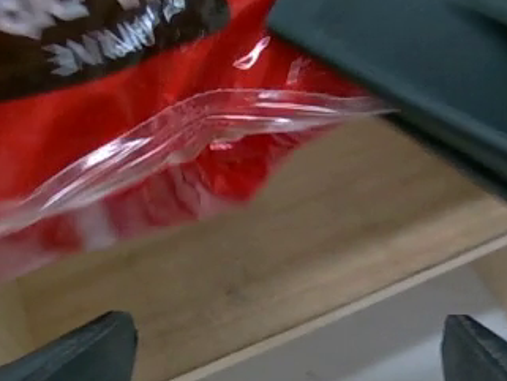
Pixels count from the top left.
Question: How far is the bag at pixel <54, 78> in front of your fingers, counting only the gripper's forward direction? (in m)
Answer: Approx. 0.009 m.

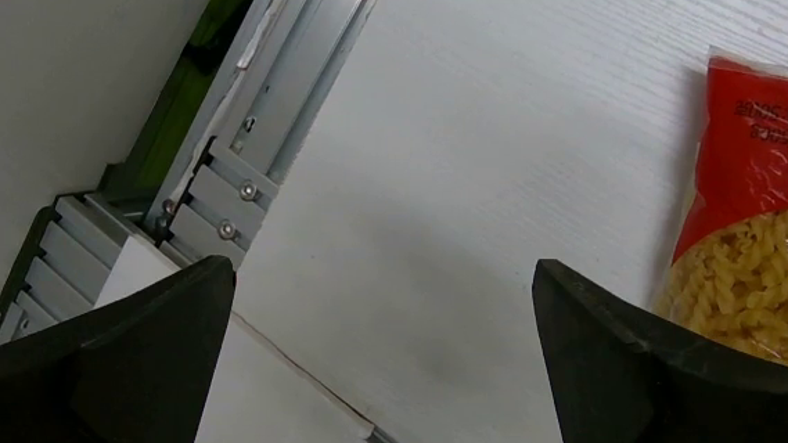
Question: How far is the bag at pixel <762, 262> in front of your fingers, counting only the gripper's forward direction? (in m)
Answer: Approx. 0.030 m.

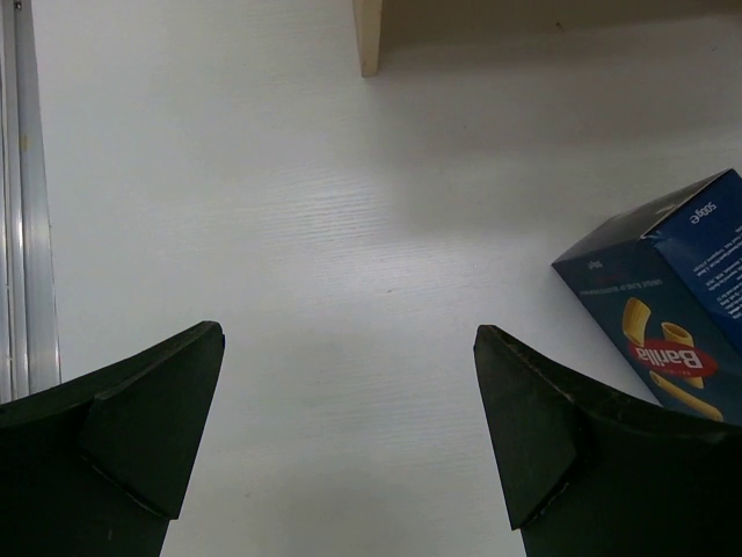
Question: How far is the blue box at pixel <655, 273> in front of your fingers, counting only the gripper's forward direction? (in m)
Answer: Approx. 0.107 m.

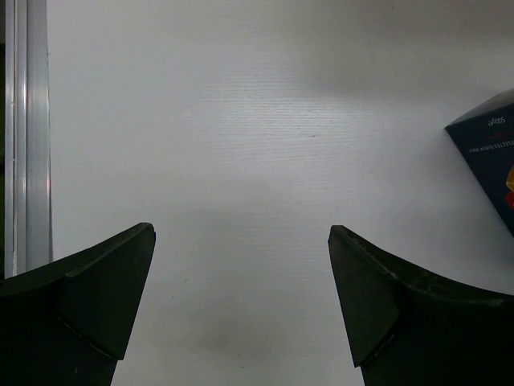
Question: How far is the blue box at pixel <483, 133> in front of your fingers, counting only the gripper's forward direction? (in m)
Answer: Approx. 0.157 m.

